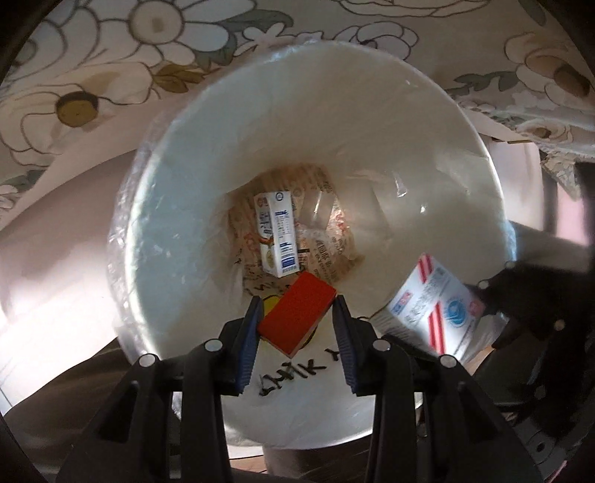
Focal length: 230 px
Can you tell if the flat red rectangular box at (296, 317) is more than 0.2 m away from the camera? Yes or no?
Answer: No
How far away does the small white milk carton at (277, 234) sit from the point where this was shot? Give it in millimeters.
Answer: Around 314 mm
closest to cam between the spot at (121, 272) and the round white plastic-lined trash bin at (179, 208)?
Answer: The spot at (121, 272)
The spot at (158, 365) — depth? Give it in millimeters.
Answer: Around 62 mm
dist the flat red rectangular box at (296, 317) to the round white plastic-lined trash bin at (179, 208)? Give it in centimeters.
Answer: Around 7.5 cm
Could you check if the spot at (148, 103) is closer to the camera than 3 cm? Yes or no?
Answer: No
